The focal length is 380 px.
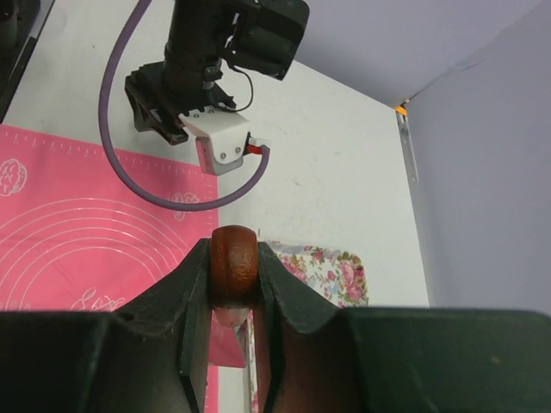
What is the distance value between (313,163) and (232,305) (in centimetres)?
56.5

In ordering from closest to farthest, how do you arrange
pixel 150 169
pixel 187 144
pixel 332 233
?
pixel 150 169, pixel 187 144, pixel 332 233

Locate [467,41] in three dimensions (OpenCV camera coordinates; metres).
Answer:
(0.381, -0.329, 0.778)

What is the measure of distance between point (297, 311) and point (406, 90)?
0.918 meters

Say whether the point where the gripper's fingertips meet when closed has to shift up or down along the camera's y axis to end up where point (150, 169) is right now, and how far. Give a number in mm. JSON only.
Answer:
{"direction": "up", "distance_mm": 67}

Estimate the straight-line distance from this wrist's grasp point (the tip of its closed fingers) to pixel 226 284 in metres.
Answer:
0.036

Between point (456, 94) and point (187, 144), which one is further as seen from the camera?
point (456, 94)

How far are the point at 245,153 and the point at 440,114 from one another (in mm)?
608

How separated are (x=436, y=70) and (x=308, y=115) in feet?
1.121

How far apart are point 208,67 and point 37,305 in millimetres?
293

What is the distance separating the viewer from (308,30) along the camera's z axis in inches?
29.52

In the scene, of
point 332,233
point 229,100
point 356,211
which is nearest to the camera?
point 229,100

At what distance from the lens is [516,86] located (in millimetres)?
705

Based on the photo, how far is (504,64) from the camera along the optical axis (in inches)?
29.00

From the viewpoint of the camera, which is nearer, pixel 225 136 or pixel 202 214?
pixel 225 136

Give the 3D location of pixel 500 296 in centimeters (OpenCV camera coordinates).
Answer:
(36.4, 14.7, 64.1)

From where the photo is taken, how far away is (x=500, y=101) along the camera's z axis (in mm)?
726

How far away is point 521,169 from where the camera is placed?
0.664 metres

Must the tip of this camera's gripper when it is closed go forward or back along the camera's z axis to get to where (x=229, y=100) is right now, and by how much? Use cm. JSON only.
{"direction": "forward", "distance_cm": 27.0}

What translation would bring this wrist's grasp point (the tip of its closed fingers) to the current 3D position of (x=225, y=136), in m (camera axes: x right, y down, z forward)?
(-0.032, -0.087, 0.218)

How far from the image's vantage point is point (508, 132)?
2.295 feet

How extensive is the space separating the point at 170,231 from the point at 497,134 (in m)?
0.615

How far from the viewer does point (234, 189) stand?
54.5 cm

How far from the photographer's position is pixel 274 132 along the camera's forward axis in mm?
639

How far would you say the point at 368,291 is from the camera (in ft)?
2.030

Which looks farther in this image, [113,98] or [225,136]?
[113,98]

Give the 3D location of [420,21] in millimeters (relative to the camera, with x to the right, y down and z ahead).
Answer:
(274, -352, 735)
